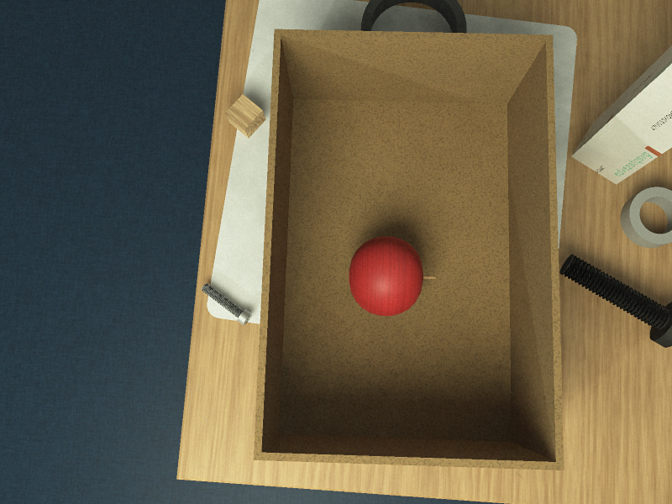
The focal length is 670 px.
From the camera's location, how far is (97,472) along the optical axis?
1274mm

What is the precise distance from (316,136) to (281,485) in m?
0.297

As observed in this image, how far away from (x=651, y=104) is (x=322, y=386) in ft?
1.068

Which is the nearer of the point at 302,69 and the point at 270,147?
the point at 270,147

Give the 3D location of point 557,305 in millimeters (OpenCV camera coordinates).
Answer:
(148, 36, 449)

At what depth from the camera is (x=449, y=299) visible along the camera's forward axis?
0.567m

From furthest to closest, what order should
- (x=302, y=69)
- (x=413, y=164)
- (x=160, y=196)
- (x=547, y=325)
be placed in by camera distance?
(x=160, y=196) > (x=413, y=164) > (x=302, y=69) > (x=547, y=325)

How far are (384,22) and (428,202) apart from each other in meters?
0.174

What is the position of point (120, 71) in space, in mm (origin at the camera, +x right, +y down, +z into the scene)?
(-452, -378, 1408)

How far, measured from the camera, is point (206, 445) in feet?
1.818

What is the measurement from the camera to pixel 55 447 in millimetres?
1283

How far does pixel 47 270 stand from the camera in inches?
52.75

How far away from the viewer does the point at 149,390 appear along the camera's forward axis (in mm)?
1298

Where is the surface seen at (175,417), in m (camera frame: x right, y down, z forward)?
(-0.307, 0.317, 1.289)

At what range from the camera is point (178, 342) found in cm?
131.3

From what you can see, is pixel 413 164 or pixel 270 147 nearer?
pixel 270 147

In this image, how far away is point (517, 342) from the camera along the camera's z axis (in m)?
0.539

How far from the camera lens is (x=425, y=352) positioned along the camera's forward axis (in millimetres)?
560

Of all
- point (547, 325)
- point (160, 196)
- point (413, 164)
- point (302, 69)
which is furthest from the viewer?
point (160, 196)

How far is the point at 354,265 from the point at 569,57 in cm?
28.2

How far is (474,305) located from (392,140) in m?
0.160

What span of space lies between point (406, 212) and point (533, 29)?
0.207 m

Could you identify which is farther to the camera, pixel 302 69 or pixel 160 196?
pixel 160 196
